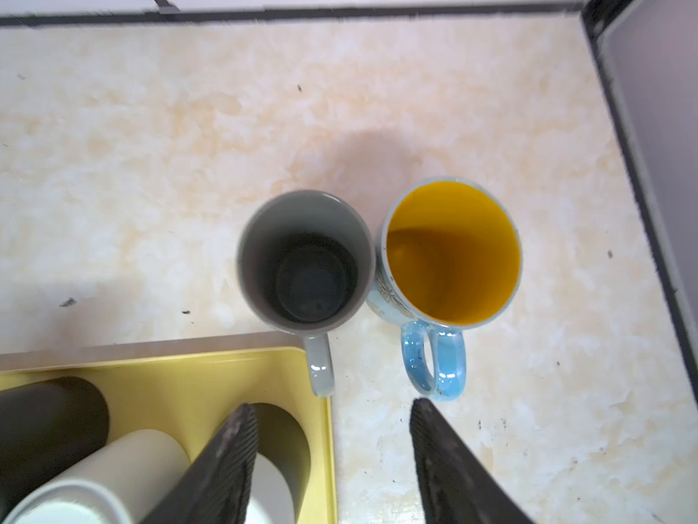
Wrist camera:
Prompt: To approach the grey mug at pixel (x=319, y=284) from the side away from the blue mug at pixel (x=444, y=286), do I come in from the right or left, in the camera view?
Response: left

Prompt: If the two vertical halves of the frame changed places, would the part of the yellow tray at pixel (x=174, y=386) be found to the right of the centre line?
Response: yes

